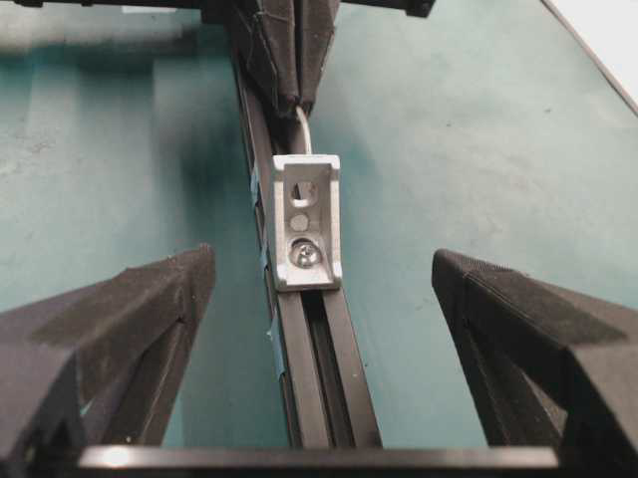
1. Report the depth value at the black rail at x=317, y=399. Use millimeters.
approx. 157 millimeters
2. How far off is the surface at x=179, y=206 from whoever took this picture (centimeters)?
approx. 24.7 centimeters
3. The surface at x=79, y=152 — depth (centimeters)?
approx. 26.1 centimeters
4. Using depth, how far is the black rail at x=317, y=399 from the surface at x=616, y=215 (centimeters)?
approx. 18.4 centimeters
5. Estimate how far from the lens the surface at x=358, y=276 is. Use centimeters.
approx. 23.5 centimeters
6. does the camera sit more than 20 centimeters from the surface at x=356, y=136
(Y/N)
Y
